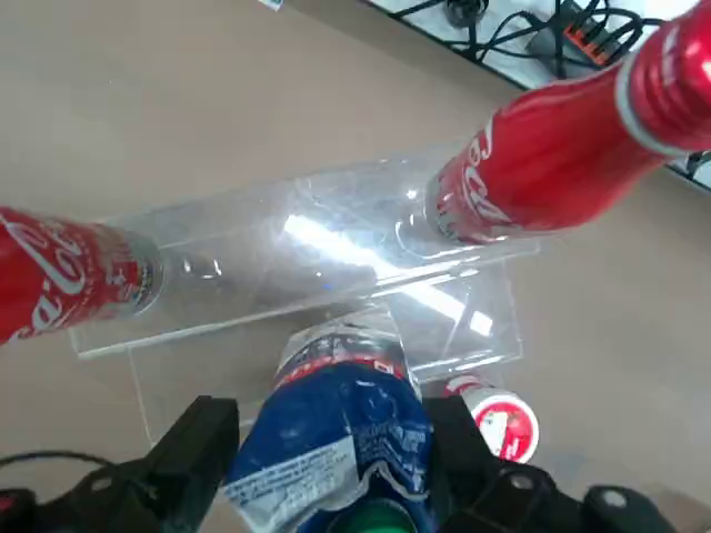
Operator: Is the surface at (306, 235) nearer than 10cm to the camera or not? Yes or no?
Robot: no
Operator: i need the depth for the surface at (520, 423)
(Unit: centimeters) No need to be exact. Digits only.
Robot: 30
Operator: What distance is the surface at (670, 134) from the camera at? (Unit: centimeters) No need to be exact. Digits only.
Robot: 9
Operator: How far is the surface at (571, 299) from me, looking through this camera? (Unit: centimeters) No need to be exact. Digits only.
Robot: 42
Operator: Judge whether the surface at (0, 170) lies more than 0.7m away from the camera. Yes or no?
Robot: no
